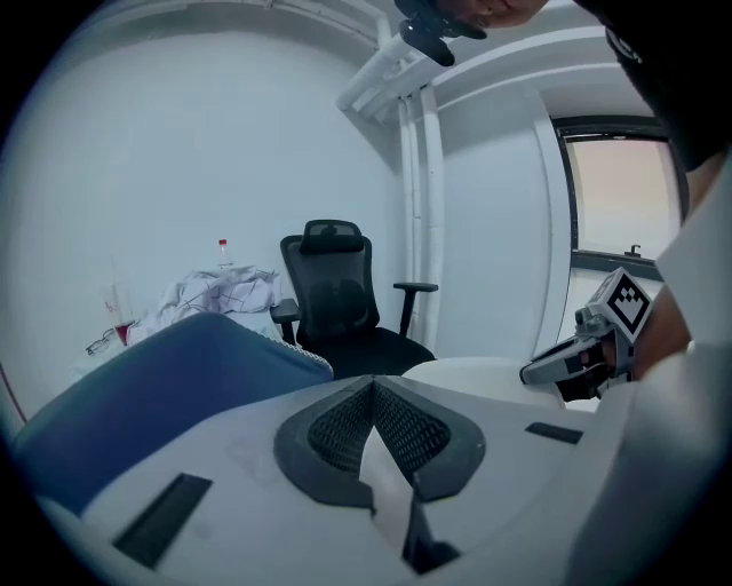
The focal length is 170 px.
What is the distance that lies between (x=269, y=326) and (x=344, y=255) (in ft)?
2.12

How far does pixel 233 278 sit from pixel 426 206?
3.071 feet

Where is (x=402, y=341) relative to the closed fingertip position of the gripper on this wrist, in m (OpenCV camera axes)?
(0.159, 0.177, 0.681)

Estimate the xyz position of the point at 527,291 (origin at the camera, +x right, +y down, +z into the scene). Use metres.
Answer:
(0.800, -0.008, 0.674)

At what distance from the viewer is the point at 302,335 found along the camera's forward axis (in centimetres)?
80.3

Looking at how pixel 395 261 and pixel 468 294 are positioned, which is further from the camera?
pixel 395 261

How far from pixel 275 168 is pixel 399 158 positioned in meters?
0.97

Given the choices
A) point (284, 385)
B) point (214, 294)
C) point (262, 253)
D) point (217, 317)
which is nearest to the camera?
point (217, 317)

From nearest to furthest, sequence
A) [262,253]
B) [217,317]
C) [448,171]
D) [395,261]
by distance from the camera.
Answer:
[217,317] < [262,253] < [448,171] < [395,261]

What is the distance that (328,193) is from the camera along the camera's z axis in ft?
3.04

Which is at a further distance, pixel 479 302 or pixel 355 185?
pixel 355 185

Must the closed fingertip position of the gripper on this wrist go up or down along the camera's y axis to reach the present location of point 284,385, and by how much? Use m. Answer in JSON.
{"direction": "down", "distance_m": 0.067}

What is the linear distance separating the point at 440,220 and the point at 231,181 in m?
1.06

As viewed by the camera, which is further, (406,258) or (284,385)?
(406,258)

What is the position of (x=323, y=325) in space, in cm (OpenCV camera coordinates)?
(-22.3, 16.8, 86.0)

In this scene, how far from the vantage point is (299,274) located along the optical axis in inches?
32.03

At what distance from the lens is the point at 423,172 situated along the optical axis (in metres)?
0.84

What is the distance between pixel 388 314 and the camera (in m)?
1.38

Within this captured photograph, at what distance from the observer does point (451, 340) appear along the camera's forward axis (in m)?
1.08

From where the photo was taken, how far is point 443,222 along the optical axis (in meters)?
0.83

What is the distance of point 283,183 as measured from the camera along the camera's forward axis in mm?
763

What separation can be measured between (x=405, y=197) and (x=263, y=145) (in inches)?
33.08

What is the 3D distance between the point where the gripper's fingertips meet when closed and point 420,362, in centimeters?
59.6

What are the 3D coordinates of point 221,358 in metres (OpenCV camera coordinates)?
(-0.141, 0.064, 0.132)

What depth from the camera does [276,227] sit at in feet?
2.60

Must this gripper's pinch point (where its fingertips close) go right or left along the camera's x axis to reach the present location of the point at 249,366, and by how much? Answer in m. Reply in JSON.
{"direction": "left", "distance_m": 0.139}

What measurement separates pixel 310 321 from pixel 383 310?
666 mm
